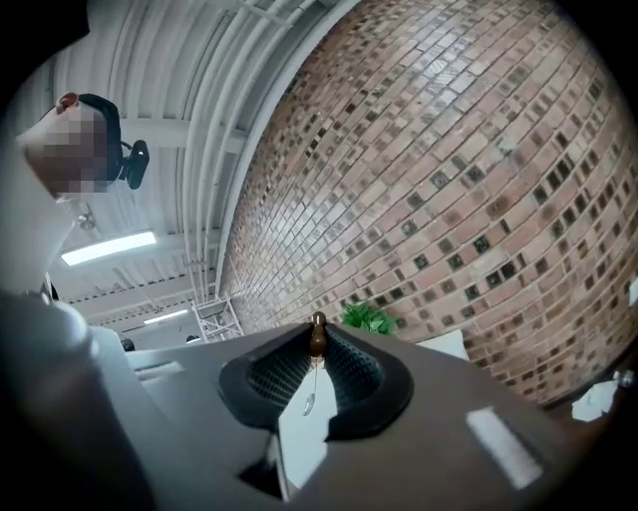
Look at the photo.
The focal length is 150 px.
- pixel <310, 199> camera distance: 29.7 inches
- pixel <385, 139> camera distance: 17.9 inches
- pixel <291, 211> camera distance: 34.2 inches
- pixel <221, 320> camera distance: 109.5 inches
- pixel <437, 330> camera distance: 17.3 inches
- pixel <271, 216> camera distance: 40.3 inches
